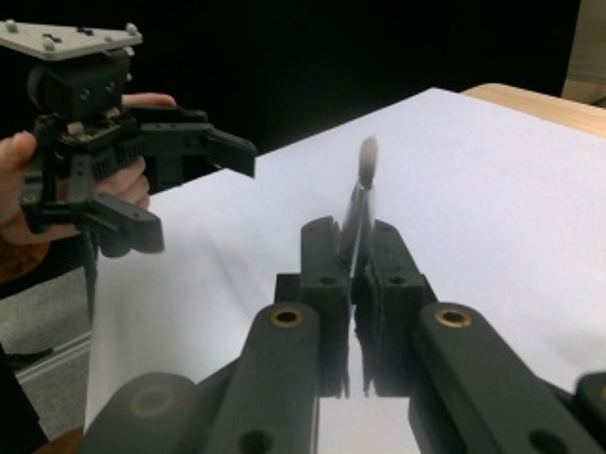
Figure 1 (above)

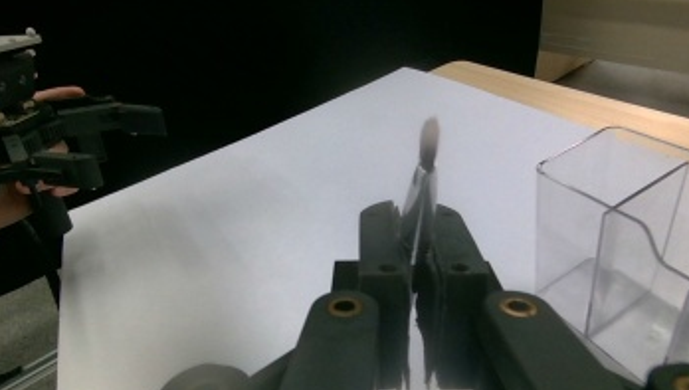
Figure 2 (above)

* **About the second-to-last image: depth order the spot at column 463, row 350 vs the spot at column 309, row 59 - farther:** The spot at column 309, row 59
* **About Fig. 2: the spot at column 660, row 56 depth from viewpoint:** 129.4 cm
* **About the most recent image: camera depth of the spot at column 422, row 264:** 8.7 cm
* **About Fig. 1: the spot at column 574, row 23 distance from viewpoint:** 110.1 cm
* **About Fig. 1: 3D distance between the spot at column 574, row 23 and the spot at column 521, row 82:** 20.5 cm
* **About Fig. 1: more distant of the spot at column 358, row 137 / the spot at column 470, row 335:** The spot at column 358, row 137
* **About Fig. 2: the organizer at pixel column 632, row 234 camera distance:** 17.5 cm
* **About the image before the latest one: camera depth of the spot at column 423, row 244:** 33.2 cm
